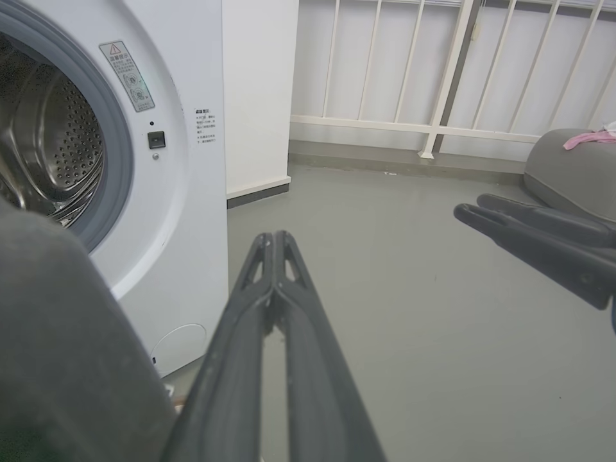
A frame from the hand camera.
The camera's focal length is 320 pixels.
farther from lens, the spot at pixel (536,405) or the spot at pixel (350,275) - The spot at pixel (350,275)
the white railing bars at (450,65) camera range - 4.9 feet
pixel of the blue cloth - Can't see any blue cloth
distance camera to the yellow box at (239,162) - No yellow box visible
